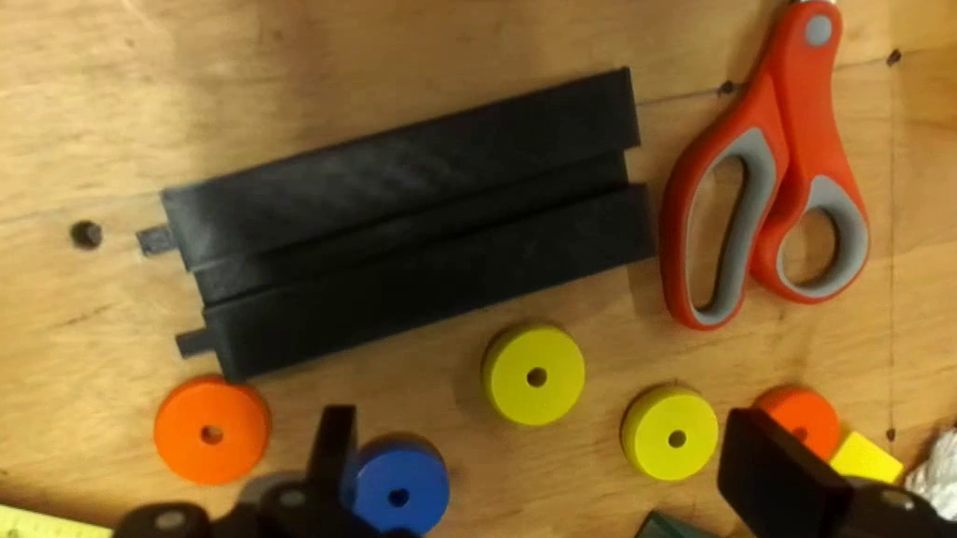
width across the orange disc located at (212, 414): 4 centimeters
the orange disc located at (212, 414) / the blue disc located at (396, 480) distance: 7 centimeters
